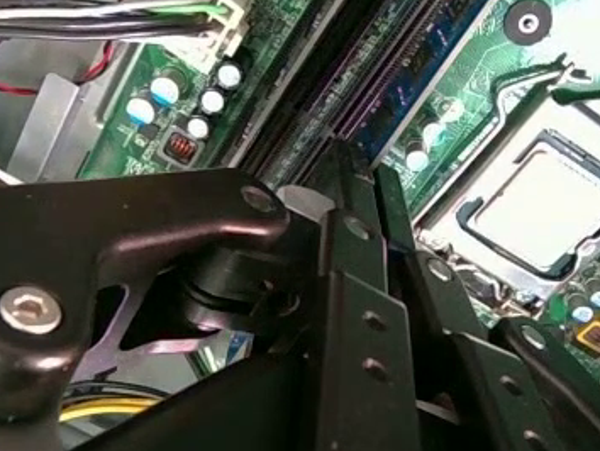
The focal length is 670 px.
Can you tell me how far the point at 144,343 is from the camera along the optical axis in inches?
4.26

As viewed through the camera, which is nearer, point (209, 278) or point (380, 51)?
point (209, 278)

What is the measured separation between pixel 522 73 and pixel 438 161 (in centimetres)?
3.3

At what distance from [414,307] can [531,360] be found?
0.022 metres

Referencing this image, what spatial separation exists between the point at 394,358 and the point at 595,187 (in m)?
0.121

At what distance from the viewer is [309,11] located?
16.7 centimetres

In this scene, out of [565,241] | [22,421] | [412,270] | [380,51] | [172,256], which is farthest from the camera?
[565,241]

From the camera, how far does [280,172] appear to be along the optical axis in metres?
0.191

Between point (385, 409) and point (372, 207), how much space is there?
71 mm

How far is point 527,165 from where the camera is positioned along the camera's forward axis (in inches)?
7.19

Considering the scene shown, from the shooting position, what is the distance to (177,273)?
11.2 cm

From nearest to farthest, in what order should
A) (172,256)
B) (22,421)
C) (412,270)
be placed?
(22,421)
(172,256)
(412,270)

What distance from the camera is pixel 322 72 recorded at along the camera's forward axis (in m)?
0.175

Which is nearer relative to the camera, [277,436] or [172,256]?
[277,436]

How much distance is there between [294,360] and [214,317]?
2.7 centimetres

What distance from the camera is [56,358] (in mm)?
70

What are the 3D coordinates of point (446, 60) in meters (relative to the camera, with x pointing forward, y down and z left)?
(0.169, -0.042, -0.037)

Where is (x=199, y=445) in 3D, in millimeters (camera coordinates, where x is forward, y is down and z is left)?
(71, 23, 11)

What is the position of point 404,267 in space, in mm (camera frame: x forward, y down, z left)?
(131, 8, -20)

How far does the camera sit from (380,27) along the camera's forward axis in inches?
6.61

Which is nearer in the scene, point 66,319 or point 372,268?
point 66,319

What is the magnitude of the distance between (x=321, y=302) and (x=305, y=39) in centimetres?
9.1

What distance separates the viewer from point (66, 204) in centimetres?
9.2
